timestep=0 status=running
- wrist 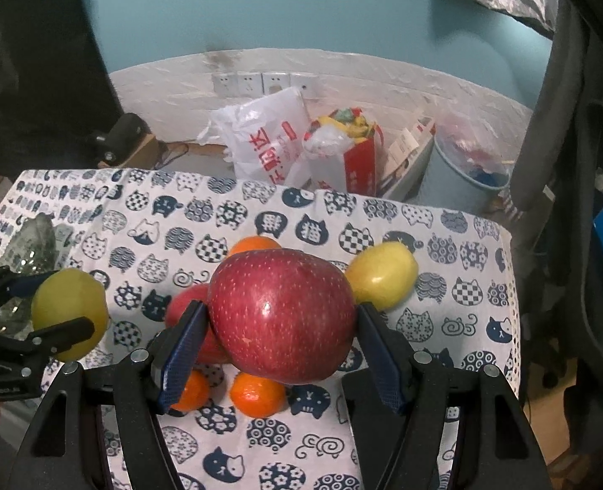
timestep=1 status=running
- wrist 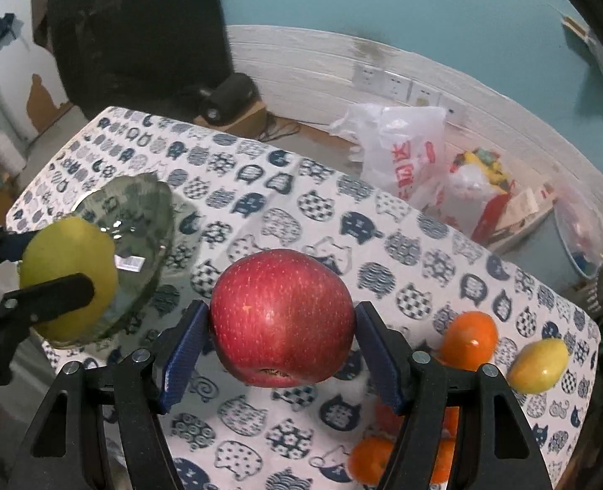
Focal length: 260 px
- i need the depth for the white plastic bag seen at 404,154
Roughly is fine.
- It's roughly 59 centimetres from the lens.
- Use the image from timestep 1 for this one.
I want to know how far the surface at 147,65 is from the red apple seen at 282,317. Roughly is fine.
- Best guess: 84 centimetres.
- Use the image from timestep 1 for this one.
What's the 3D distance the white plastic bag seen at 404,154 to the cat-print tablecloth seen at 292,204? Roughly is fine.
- 45 centimetres or so.
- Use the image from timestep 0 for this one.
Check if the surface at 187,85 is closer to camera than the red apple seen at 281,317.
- No.
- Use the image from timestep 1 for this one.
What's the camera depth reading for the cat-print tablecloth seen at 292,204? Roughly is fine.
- It's about 28 centimetres away.
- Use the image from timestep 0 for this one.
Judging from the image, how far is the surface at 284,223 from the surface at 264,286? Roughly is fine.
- About 20 centimetres.
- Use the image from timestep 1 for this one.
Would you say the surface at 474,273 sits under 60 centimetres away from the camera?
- Yes.
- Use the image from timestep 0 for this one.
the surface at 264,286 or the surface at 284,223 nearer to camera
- Pretty sure it's the surface at 264,286.
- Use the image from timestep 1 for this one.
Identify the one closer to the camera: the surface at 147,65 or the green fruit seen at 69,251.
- Closer: the green fruit seen at 69,251
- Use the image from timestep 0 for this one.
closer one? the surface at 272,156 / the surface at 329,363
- That's the surface at 329,363.
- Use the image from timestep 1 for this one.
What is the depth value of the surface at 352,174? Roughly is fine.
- Depth: 82 centimetres.
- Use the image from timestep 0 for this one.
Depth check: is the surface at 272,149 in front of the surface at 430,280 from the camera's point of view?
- No.
